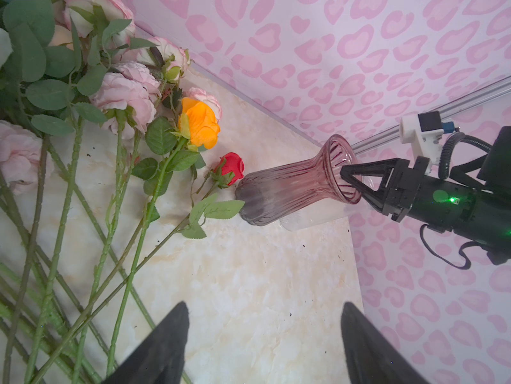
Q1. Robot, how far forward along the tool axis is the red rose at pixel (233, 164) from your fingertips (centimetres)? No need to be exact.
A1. 31

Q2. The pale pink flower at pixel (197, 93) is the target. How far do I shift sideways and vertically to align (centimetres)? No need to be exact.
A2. left 10; up 6

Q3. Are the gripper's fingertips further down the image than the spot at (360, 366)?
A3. no

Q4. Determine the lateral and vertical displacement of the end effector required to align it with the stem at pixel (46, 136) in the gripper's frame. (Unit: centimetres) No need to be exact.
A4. left 23; up 3

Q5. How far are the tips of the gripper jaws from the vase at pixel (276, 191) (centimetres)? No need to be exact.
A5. 28

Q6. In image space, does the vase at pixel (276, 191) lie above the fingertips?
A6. yes

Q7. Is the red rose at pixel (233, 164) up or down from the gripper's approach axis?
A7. down

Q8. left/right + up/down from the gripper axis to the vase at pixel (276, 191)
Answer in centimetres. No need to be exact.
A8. right 3; down 8

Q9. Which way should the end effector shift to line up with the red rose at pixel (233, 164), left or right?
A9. left

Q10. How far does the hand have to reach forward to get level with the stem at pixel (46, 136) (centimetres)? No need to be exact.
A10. 17

